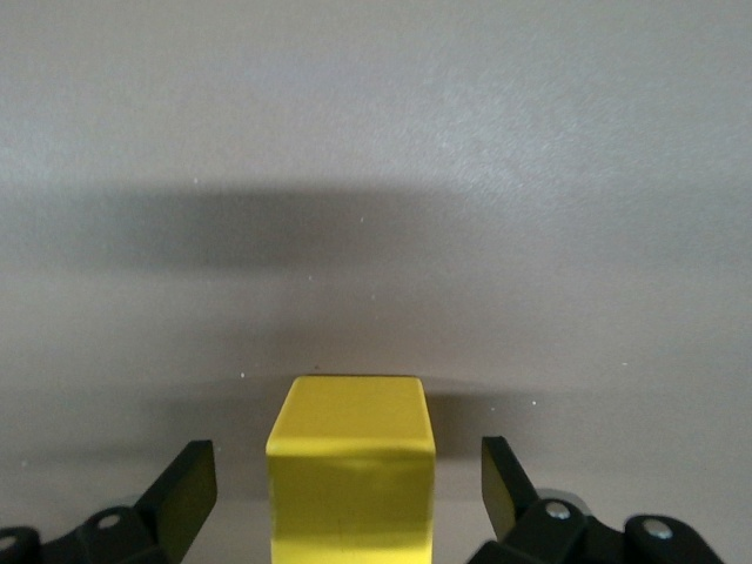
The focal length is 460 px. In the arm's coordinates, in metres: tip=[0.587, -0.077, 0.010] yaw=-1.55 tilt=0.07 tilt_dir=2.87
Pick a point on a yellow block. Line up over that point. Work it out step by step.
Yellow block: pixel (350, 451)
Going straight down, the gripper lands at: (349, 449)
Error right in the image ≈ 0.003 m
Error up in the image ≈ 0.017 m
Image right, in the arm's axes = (cos(yaw), sin(yaw)) = (cos(-1.55), sin(-1.55)) = (0.021, -1.000)
Image up, in the arm's axes = (-sin(yaw), cos(yaw)) = (1.000, 0.021)
Move = error right × image right + error up × image up = 0.003 × (0.021, -1.000) + 0.017 × (1.000, 0.021) = (0.017, -0.003) m
Target = tip + move = (0.587, -0.077) + (0.017, -0.003) = (0.604, -0.080) m
Distance to move = √(0.017² + (-0.003)²) = 0.017 m
Lined up before moving (within 0.02 m)? 0.017 < 0.02, so yes
